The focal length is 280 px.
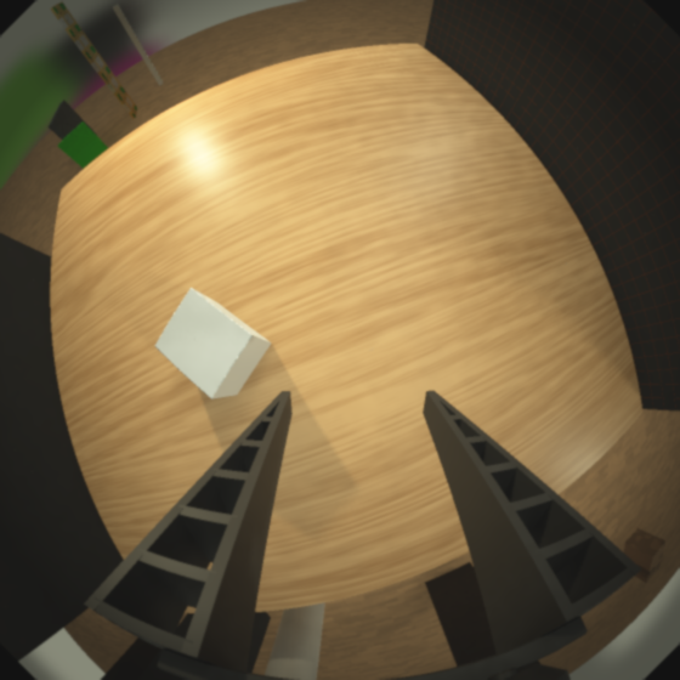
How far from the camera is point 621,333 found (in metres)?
0.253

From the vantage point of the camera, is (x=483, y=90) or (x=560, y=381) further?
(x=483, y=90)

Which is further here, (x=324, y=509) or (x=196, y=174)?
(x=196, y=174)

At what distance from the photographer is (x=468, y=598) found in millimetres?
788

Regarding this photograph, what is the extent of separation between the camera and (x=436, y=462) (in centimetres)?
24.5

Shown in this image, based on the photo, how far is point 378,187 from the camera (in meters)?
0.281

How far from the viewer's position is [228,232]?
0.279m

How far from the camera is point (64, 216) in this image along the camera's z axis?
0.988ft

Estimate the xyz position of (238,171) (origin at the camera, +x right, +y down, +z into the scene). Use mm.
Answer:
(-124, -206, 290)

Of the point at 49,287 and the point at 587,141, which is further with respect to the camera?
the point at 49,287

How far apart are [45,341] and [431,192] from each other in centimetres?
79.9

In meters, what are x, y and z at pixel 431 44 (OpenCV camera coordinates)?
(0.187, -0.603, 0.327)

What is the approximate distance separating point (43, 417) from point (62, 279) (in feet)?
1.005

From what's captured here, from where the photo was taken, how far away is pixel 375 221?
10.87 inches

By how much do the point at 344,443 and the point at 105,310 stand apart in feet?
1.095

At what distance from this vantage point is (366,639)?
971mm

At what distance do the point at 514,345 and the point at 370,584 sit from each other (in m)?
0.303
